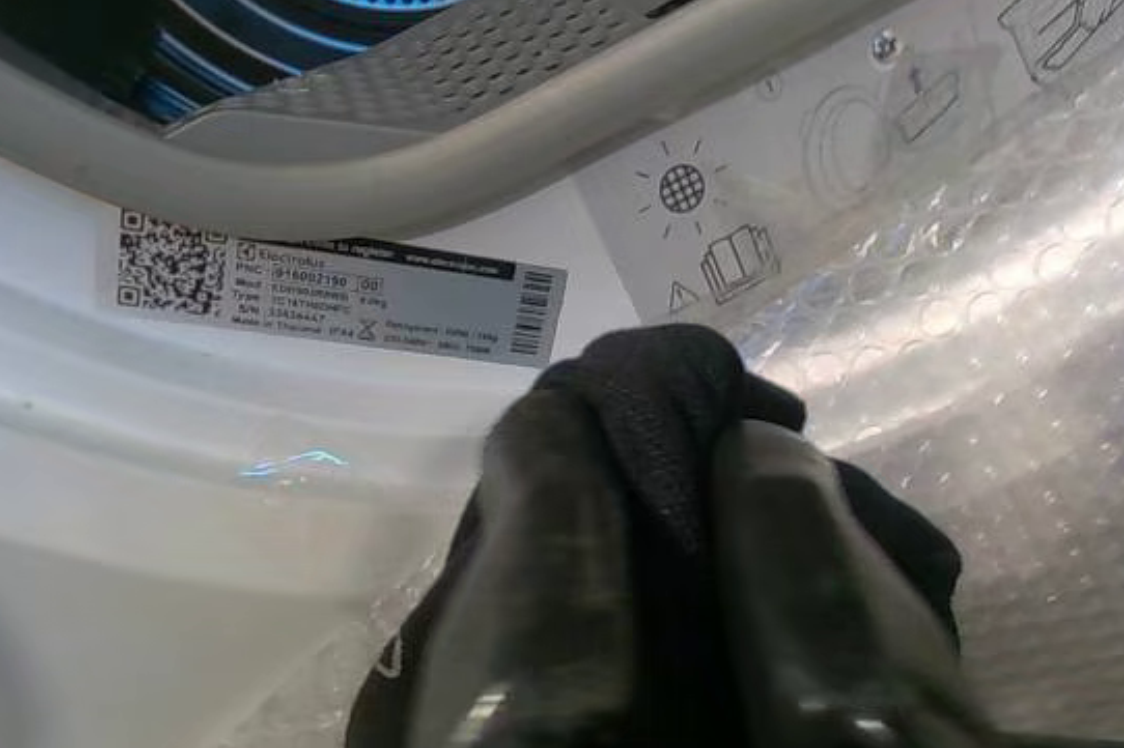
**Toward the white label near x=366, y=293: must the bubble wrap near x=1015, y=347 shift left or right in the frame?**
Left.

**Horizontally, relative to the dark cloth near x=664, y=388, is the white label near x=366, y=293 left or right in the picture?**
Left.

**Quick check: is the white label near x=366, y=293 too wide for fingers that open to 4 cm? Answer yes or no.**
No.

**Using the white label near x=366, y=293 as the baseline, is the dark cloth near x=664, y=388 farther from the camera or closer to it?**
Closer.

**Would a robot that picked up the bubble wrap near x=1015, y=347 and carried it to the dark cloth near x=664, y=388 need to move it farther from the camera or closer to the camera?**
Closer.

